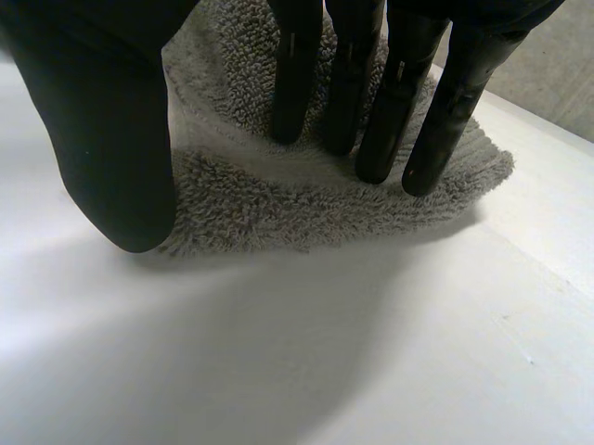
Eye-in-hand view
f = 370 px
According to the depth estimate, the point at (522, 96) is 63.3 cm from the camera.
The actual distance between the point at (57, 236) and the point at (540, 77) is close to 73.1 cm.
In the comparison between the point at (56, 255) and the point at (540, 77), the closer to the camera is the point at (56, 255).
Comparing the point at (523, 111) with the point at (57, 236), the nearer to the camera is the point at (57, 236).
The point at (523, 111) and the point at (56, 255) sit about 68.9 cm from each other.
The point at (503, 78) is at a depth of 65.1 cm.
